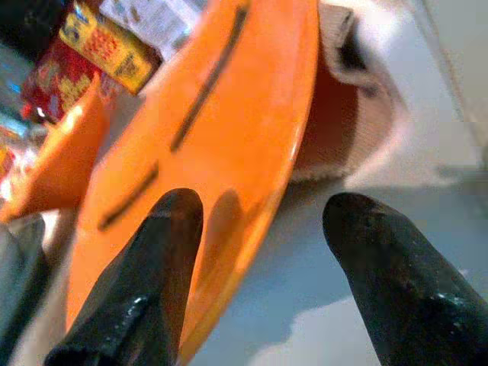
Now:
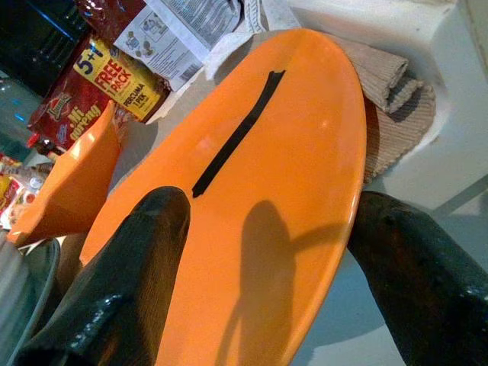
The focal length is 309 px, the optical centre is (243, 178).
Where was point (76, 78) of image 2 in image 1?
[63, 46]
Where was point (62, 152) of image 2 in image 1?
[55, 122]
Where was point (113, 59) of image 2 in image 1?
[100, 26]
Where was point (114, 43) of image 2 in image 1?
[100, 8]
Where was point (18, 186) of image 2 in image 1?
[14, 156]
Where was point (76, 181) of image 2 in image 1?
[61, 158]
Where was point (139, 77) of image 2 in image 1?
[128, 45]
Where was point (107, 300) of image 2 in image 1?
on the gripper
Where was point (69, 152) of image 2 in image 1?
[59, 125]
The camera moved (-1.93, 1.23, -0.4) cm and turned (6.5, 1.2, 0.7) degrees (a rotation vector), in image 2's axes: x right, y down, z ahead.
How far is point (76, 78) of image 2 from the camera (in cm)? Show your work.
Same point in image 1: (63, 46)
Lens distortion: small
Without the rotation = (63, 46) rotated by (-6.5, -1.2, -0.7) degrees = (60, 87)
Shift in x = 60 − 76 = -16 px
Pixels from centre = 60 − 243 = -183 px
Depth = (focal length × move right − pixels from centre × move ahead) / shift = (309 × (-1.93) − (-183) × (-0.4)) / (-16) = (-596.37 − 73.2) / (-16) = -669.57 / (-16) = 41.8 cm
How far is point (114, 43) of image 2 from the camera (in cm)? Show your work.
Same point in image 1: (100, 8)
Lens distortion: small
Without the rotation = (100, 8) rotated by (-6.5, -1.2, -0.7) degrees = (98, 51)
Shift in x = 98 − 114 = -16 px
Pixels from centre = 98 − 243 = -145 px
Depth = (focal length × move right − pixels from centre × move ahead) / shift = (309 × (-1.93) − (-145) × (-0.4)) / (-16) = (-596.37 − 58) / (-16) = -654.37 / (-16) = 40.9 cm
